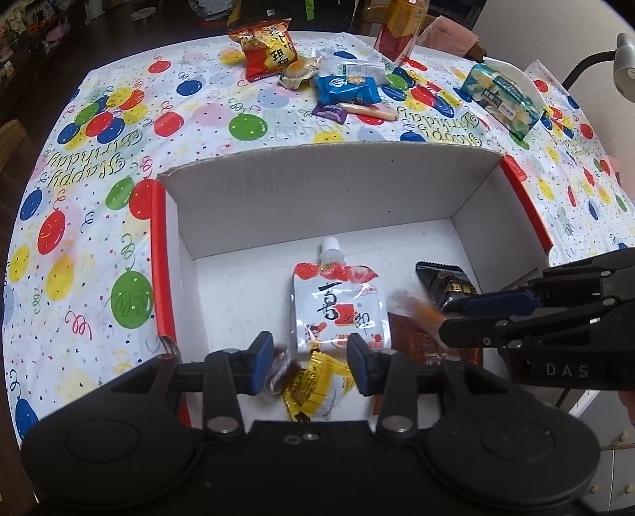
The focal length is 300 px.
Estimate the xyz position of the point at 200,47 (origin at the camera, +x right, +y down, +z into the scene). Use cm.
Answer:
(-20.0, -39.9, 39.1)

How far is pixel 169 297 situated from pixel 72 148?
341mm

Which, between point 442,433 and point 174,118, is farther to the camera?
point 174,118

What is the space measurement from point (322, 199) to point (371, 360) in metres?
0.144

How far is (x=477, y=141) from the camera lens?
38.2 cm

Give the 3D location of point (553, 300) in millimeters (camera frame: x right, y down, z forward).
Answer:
(150, 19, 138)

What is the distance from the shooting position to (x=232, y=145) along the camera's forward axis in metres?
0.302

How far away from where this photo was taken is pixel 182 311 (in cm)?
14.1

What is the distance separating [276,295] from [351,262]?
2.92 inches

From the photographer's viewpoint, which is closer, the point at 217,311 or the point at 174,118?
the point at 217,311

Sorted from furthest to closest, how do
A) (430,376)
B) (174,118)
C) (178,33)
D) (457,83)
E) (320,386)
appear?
(178,33) → (457,83) → (174,118) → (320,386) → (430,376)

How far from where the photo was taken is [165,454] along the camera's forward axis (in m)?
0.045

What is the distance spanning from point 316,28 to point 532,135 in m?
1.660

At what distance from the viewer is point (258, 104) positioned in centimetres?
33.7

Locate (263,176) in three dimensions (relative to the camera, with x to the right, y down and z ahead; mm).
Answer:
(-31, -60, 181)

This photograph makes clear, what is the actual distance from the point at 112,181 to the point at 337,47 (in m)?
0.455

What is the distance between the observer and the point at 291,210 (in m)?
0.223

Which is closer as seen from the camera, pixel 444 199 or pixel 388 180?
pixel 388 180

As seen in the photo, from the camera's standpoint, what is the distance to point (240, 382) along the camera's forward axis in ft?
0.351

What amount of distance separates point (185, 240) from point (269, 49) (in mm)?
318

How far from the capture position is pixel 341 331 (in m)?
0.203

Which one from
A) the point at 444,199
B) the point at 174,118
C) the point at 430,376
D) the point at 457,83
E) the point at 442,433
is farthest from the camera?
the point at 457,83

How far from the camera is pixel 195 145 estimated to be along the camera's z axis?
0.970ft
